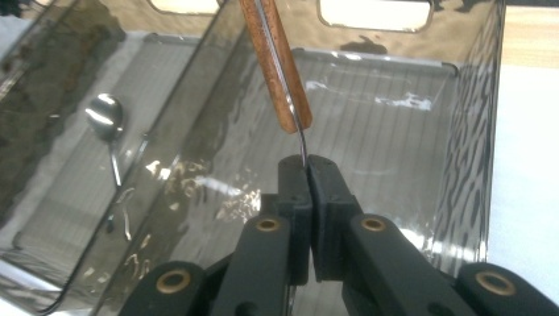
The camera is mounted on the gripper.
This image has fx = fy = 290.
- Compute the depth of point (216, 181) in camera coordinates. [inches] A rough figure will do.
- ~8 in.
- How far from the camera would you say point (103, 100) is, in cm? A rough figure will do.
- ~27 cm.
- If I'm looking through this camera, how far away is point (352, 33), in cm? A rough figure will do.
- ~24 cm.
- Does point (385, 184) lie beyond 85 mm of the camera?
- Yes.
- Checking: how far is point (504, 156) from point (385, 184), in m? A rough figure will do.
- ~0.09 m.
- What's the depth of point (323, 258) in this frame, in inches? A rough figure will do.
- ~3 in.
